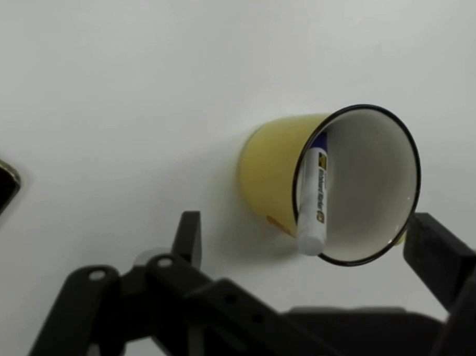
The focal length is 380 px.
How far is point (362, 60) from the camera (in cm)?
31.7
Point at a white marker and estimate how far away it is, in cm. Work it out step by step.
Position in the image: (312, 219)
Edges: (300, 193), (326, 194)
Size in the image = sqrt((326 - 300)^2 + (194 - 193)^2) = 26 px
Physical size ≈ 1.4 cm
Distance from the camera = focal length * physical size / size in the image = 380 * 1.4 / 26 = 20.5 cm
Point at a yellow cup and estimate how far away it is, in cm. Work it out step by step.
Position in the image: (371, 149)
Edges: (248, 204), (420, 173)
Size in the image = sqrt((420 - 248)^2 + (204 - 173)^2) = 175 px
Physical size ≈ 11.3 cm
Distance from the camera = focal length * physical size / size in the image = 380 * 11.3 / 175 = 24.5 cm
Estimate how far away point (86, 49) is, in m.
0.232
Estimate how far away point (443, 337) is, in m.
0.077
